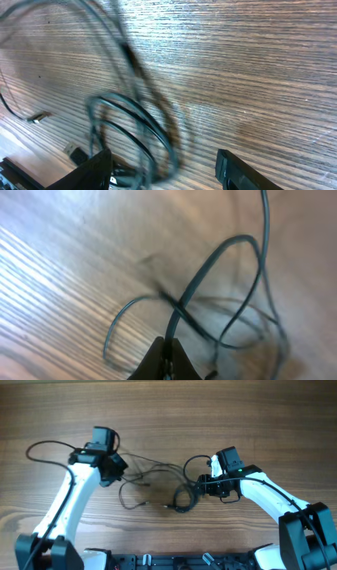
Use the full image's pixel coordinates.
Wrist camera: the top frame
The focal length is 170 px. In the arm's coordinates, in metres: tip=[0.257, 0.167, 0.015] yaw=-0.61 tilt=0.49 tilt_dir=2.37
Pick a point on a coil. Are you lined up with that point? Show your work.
Coil: pixel (134, 132)
Where the gripper would land: (186, 131)
Offset right in the picture ≈ -0.047 m
Offset up in the picture ≈ -0.015 m
Picture right, in the arm's axes = (cos(yaw), sin(yaw)) = (cos(-0.61), sin(-0.61)) = (0.820, -0.573)
Picture up, in the arm's axes = (-sin(yaw), cos(yaw)) = (0.573, 0.820)
Move = offset right · picture right + offset up · picture up = -0.047 · (0.820, -0.573) + (-0.015) · (0.573, 0.820) = (-0.047, 0.015) m
Target = tip + move = (0.257, 0.167) + (-0.047, 0.015) = (0.210, 0.182) m
Distance to move = √((-0.047)² + 0.015²) = 0.049 m
Lined up (within 0.02 m)? 0.049 ≥ 0.02, so no
